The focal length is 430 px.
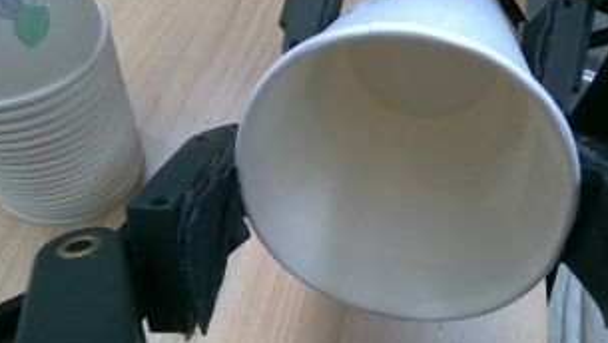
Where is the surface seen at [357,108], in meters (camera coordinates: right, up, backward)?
(0.018, 0.021, -0.144)

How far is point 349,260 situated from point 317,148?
1.27 inches

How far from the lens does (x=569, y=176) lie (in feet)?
0.24

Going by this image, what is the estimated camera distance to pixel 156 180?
8.0 centimetres

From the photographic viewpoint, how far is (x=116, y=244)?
0.07m

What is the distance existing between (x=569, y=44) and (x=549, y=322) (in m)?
0.21

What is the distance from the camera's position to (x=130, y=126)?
0.22m

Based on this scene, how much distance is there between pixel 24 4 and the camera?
0.13 metres

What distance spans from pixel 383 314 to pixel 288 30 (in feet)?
0.25

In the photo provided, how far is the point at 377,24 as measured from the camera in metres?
0.07

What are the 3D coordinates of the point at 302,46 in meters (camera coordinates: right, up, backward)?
(0.000, 0.021, -0.072)

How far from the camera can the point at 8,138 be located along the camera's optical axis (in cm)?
16.5

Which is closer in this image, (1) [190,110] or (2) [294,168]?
(2) [294,168]

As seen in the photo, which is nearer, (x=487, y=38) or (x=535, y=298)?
(x=487, y=38)

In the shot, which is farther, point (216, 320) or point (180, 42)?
point (180, 42)

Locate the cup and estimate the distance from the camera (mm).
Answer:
(401,178), 129 mm

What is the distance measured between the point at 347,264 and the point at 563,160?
51 mm

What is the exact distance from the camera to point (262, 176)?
94 millimetres
